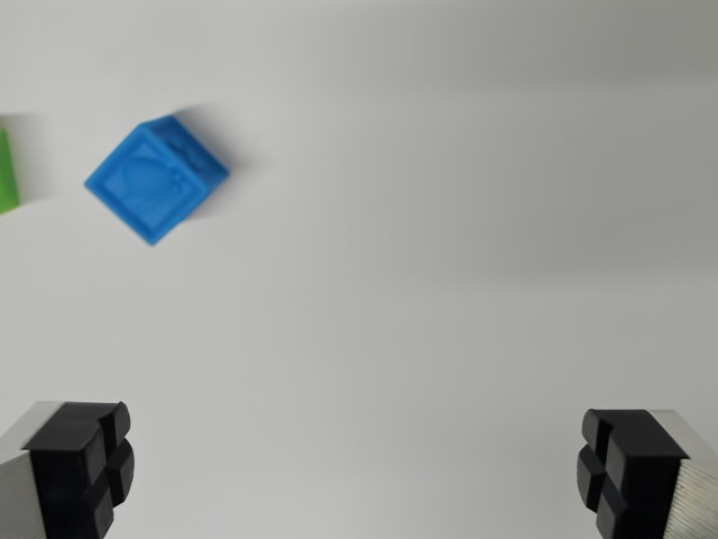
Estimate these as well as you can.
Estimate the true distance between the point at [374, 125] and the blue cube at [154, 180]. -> 14.3 centimeters
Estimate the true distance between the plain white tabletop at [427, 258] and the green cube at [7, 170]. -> 29.3 centimeters
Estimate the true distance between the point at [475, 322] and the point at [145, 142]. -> 25.5 centimeters
